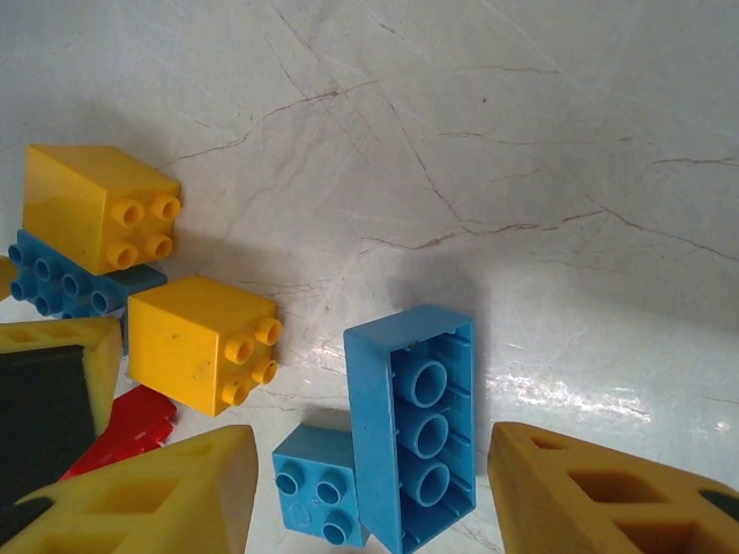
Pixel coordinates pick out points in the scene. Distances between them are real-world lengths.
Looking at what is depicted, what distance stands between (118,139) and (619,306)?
18.3 cm

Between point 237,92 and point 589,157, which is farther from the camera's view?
point 237,92

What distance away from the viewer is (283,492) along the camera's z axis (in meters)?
0.155

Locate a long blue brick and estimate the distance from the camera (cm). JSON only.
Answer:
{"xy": [416, 428], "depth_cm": 12.1}

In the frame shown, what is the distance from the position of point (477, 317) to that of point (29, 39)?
0.205 meters

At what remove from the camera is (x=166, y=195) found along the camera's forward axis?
0.162 metres

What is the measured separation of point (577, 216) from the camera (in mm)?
118

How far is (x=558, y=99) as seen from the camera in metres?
0.113

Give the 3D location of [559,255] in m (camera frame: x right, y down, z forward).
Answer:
(0.053, -0.006, 0.122)

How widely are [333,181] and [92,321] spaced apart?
98mm

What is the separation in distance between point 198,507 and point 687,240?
12.0 cm

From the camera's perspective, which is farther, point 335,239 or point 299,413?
point 299,413

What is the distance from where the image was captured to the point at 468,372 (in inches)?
5.09

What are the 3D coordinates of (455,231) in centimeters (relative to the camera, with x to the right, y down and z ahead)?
(2.7, -1.4, 13.2)

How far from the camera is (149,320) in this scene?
0.483 feet

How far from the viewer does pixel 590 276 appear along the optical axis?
120 mm

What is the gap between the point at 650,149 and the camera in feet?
0.354

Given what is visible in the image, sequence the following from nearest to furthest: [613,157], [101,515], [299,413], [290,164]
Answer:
[101,515] → [613,157] → [290,164] → [299,413]

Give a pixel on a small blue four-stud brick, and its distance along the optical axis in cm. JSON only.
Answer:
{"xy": [314, 486], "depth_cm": 15.2}
